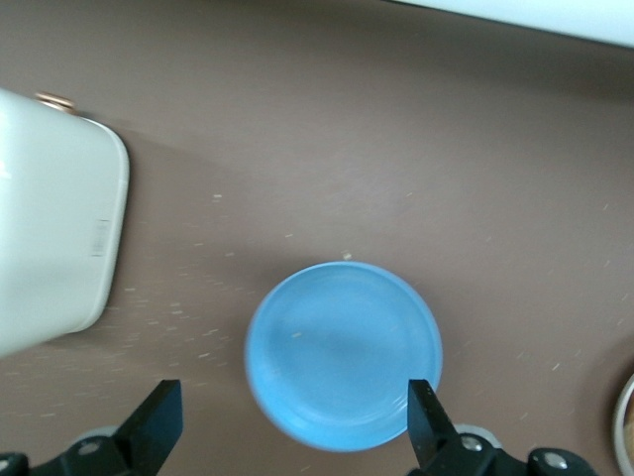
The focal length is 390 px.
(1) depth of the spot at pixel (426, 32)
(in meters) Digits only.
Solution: 0.40
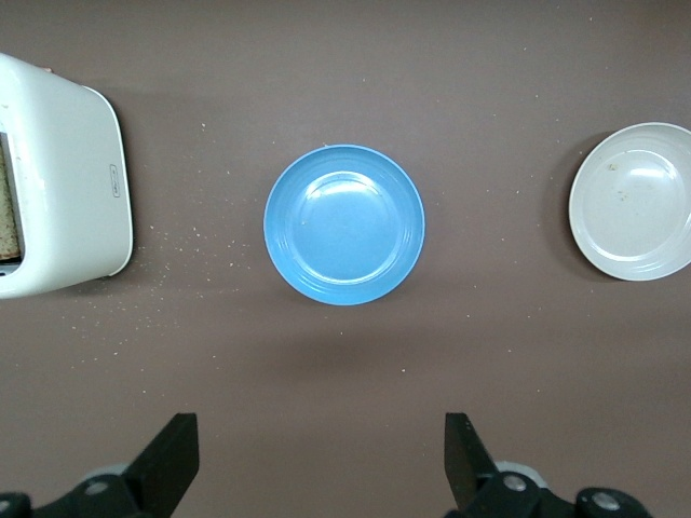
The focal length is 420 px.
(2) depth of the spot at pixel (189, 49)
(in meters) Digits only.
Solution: 0.51
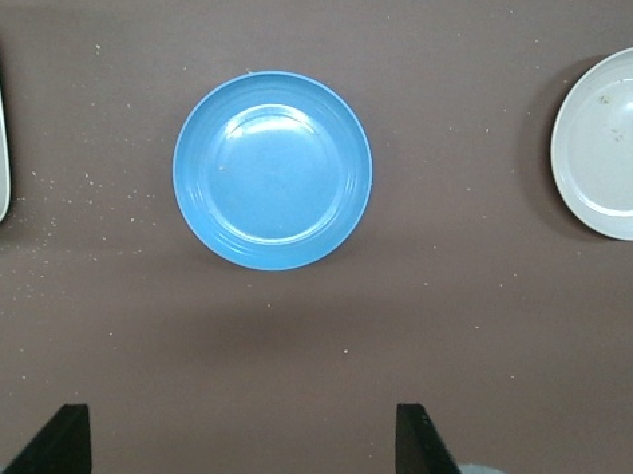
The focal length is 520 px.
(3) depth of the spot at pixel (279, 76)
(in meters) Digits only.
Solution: 0.50
